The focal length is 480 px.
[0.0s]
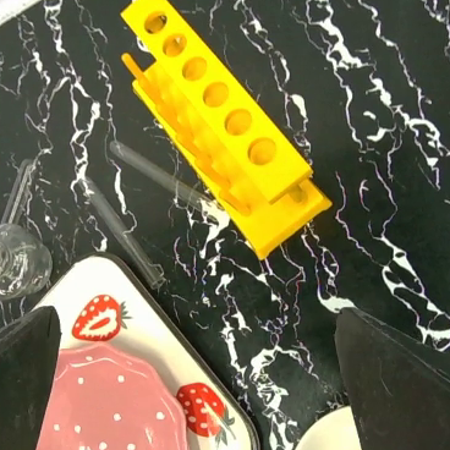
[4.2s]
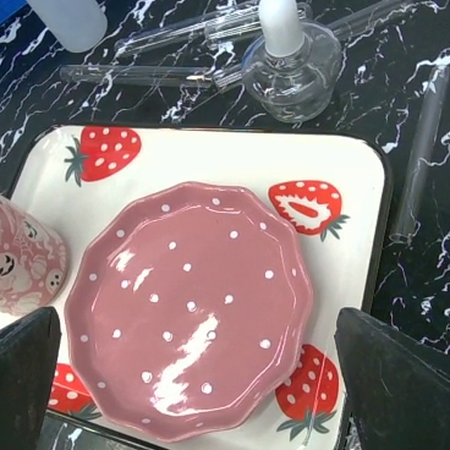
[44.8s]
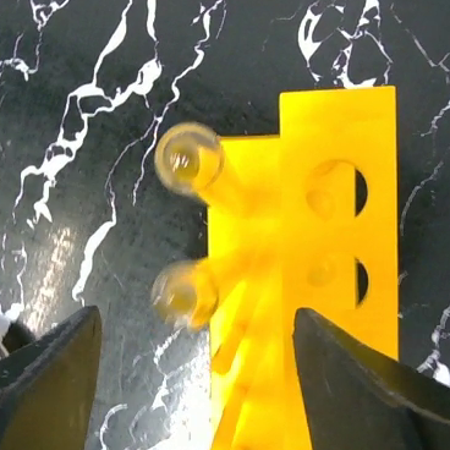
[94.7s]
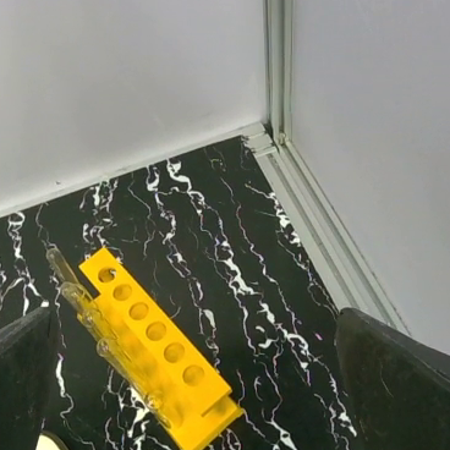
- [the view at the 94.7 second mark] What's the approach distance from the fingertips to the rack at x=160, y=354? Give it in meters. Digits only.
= 0.157
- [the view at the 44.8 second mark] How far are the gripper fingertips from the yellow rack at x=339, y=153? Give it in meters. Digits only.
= 0.074
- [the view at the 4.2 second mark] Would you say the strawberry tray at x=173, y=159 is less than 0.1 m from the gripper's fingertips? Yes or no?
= no
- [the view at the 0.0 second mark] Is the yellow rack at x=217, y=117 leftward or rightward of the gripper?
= right
